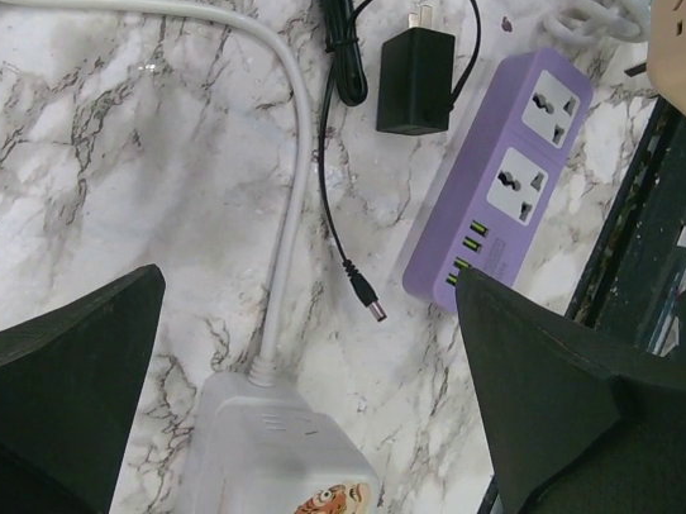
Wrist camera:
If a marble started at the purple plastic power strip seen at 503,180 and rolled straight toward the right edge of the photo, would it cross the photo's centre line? No.
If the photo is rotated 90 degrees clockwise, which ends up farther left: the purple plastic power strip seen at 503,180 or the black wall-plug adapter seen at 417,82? The purple plastic power strip.
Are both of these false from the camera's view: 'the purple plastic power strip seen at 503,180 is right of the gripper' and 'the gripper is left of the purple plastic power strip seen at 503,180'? No.
